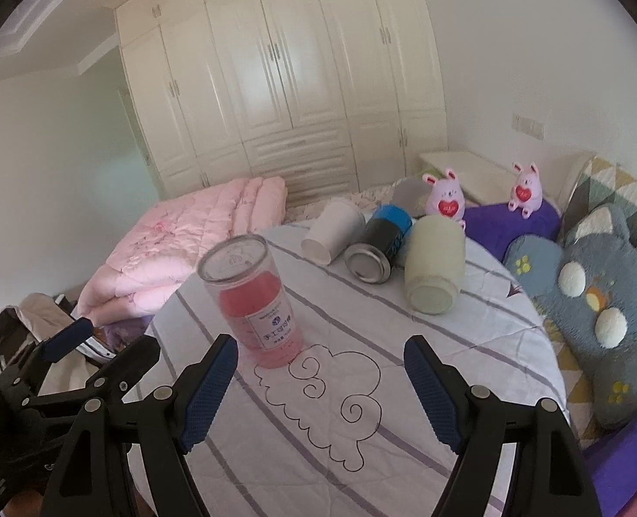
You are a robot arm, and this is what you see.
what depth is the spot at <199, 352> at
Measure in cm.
approx. 31 centimeters
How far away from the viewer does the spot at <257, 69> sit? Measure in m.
approx. 1.53 meters
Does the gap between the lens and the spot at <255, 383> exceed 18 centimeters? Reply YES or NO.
YES
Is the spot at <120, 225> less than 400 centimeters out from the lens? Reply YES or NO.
YES
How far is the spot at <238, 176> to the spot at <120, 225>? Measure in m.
approx. 1.89 meters
